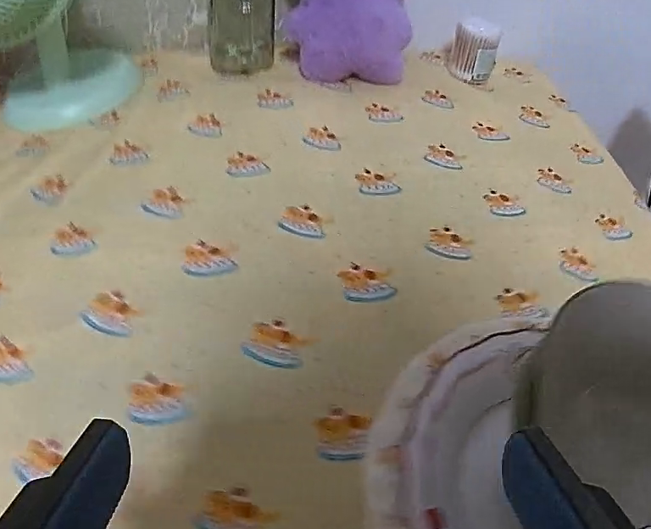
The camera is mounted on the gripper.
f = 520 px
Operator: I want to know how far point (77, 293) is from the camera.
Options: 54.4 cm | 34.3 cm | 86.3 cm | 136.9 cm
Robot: 34.3 cm
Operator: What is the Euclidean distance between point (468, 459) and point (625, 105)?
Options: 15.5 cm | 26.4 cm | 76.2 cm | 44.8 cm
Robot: 76.2 cm
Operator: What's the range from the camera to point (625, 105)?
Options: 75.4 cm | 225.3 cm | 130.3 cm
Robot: 75.4 cm
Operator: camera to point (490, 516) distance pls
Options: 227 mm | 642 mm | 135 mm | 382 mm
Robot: 227 mm
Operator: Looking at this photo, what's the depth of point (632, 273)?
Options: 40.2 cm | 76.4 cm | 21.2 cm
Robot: 40.2 cm
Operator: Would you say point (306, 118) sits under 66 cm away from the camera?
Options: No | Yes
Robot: Yes
